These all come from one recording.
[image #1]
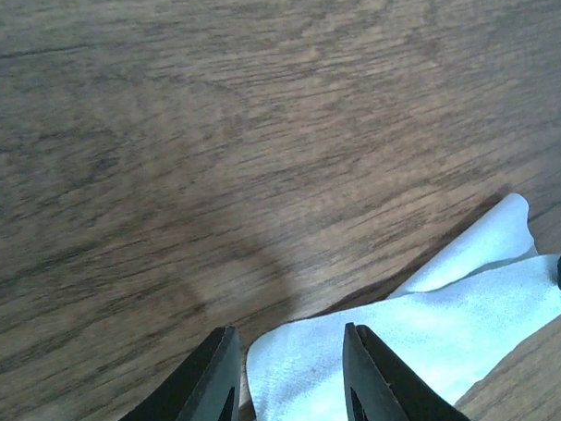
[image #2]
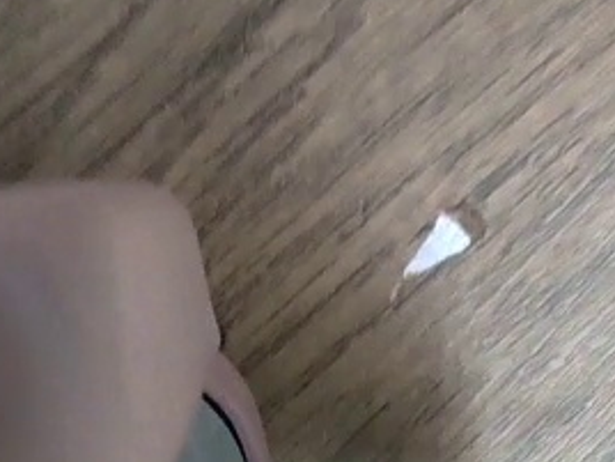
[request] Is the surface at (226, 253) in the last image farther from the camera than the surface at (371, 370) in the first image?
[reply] Yep
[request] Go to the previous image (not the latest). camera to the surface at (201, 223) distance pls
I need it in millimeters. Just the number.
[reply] 101
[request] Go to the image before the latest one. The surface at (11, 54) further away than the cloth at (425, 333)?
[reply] Nope
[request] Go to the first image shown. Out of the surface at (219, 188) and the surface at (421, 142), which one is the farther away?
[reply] surface at (421, 142)
